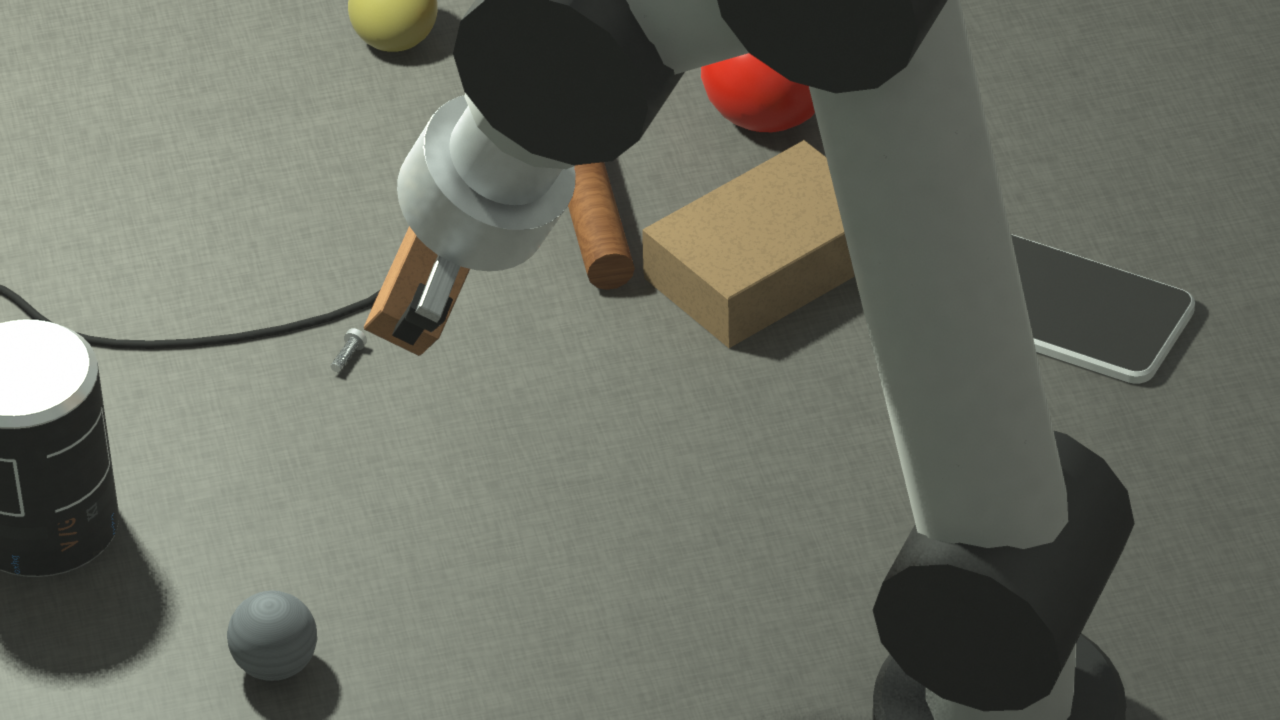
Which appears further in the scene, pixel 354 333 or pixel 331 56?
pixel 331 56

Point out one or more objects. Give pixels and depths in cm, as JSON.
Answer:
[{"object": "ball", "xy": [272, 635], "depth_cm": 226.6}]

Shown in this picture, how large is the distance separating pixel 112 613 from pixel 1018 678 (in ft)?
1.523

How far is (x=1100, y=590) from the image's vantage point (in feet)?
7.085

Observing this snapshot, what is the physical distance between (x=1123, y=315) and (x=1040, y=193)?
11.0 centimetres

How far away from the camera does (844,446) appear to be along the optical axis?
240.2cm

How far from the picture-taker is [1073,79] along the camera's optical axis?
102.45 inches

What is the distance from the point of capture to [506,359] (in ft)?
8.050

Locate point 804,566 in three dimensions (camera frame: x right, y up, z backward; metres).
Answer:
(0.080, -0.101, -2.342)

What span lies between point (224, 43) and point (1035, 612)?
72.5cm

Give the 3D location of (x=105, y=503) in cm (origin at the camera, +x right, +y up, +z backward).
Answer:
(-26.0, -7.0, -234.2)

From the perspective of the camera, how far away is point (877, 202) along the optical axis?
2006 mm

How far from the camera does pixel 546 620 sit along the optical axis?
2.320 meters

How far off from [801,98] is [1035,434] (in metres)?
0.482

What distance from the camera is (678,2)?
1.975 m

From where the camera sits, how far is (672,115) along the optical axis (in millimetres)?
2589

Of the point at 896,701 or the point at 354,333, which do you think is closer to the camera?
the point at 896,701
